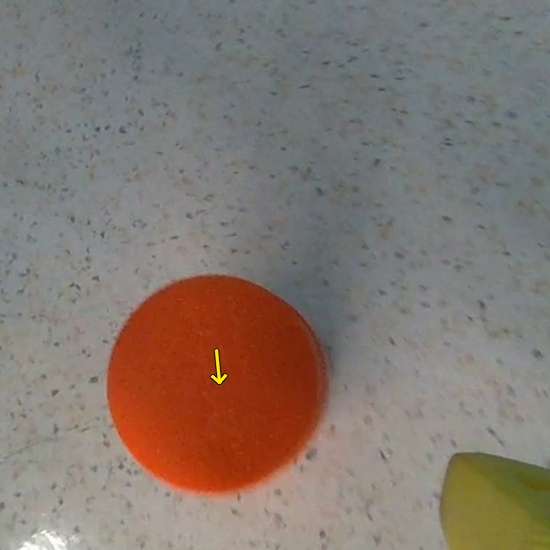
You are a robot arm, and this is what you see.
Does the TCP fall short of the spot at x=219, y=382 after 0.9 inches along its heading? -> Yes
